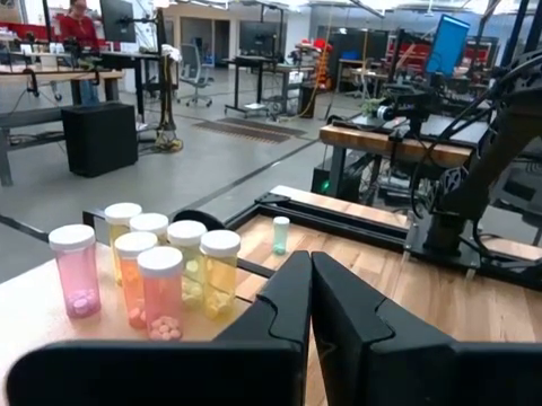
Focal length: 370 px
Prompt: How far back from the lens is pixel (483, 280)?
a. 17 centimeters
b. 39 centimeters
c. 26 centimeters
d. 60 centimeters
Response: d

Prompt: In three-dimensional space, how far apart are pixel (497, 288) and pixel (189, 144)?
a. 404 centimeters
b. 708 centimeters
c. 1243 centimeters
Response: a

Prompt: Is pixel (497, 288) more than 40 centimeters from where the picture was taken?
a. Yes
b. No
Response: a

